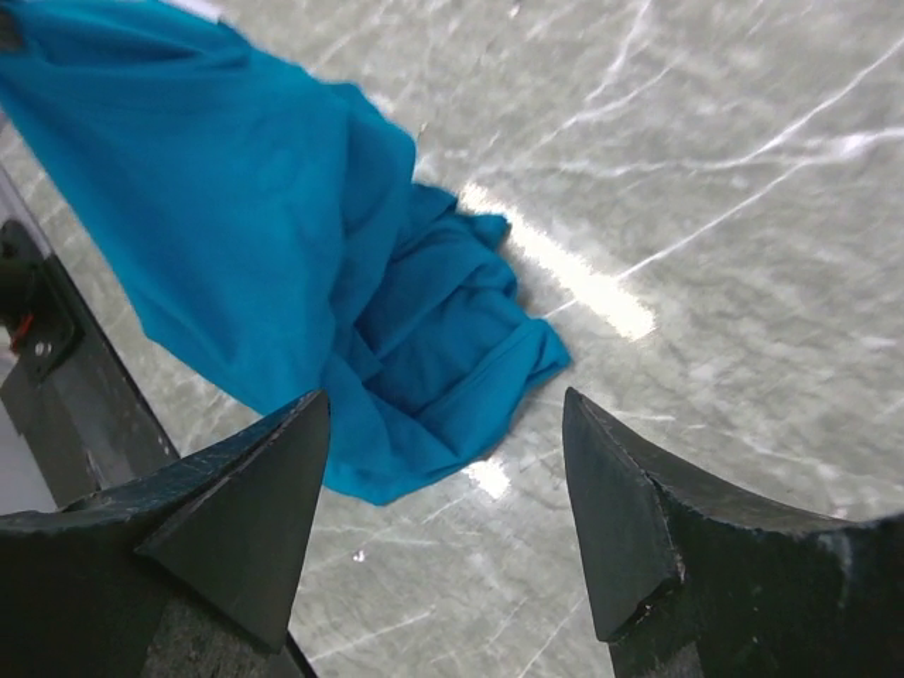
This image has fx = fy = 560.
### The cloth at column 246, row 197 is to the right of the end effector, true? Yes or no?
no

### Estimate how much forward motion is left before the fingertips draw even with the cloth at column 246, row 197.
107 mm

